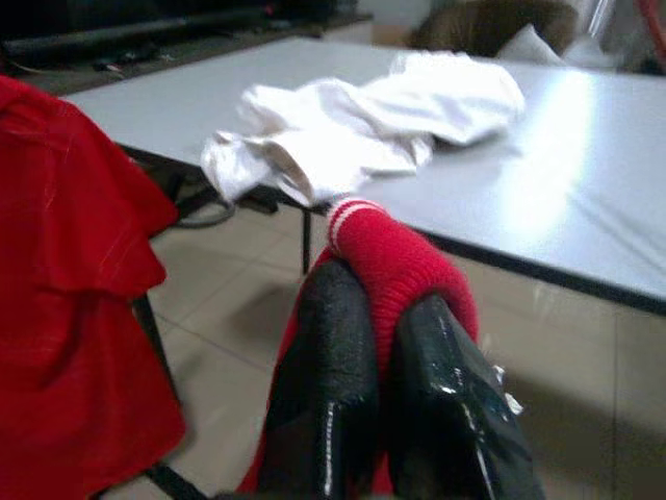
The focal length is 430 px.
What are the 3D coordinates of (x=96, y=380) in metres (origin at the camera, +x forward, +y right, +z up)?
(0.561, -0.320, -0.171)

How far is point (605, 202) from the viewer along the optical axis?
0.343m

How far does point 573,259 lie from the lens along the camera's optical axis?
0.913 feet

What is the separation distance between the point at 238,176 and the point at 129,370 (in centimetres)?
37.8

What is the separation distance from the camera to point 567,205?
0.338 meters

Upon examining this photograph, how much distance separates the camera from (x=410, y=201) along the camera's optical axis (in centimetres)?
34.2

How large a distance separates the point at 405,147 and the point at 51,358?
475mm

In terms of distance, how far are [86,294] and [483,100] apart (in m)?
0.475

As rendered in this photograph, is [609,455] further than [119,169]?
Yes

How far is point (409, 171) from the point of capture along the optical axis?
0.374m

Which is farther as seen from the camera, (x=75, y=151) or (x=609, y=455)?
(x=609, y=455)

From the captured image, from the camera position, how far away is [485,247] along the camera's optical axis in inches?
11.48

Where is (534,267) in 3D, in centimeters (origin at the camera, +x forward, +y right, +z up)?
(27.8, 13.1, -1.0)

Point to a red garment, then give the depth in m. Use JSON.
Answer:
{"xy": [400, 251], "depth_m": 0.073}

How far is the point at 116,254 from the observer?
1.430ft

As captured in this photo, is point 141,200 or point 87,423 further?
point 87,423

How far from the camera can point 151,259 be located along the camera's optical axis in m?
0.474

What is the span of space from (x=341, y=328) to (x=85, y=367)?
59.2 cm
